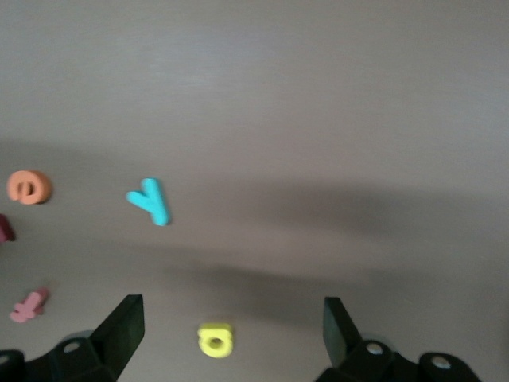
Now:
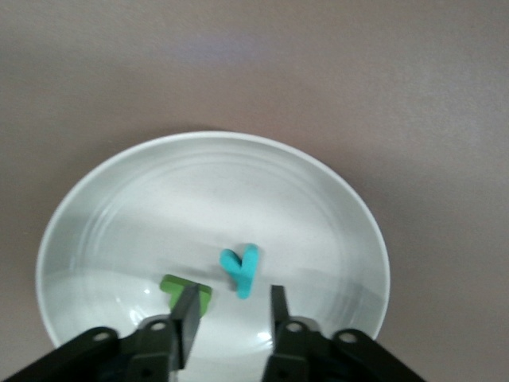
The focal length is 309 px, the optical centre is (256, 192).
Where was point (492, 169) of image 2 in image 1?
out of view
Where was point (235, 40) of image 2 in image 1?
out of view
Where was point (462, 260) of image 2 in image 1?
out of view
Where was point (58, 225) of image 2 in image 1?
out of view
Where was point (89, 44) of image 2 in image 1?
out of view
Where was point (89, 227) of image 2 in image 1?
out of view
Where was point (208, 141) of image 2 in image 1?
out of view
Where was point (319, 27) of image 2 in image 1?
out of view
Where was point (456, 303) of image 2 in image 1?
out of view
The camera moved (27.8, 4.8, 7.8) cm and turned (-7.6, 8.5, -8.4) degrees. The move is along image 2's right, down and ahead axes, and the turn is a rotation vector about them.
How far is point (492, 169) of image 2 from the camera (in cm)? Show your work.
In image 1: out of view, so can't triangulate
Estimated depth: about 18.3 cm
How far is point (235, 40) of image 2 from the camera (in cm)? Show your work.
In image 1: out of view, so can't triangulate
Estimated depth: about 15.5 cm
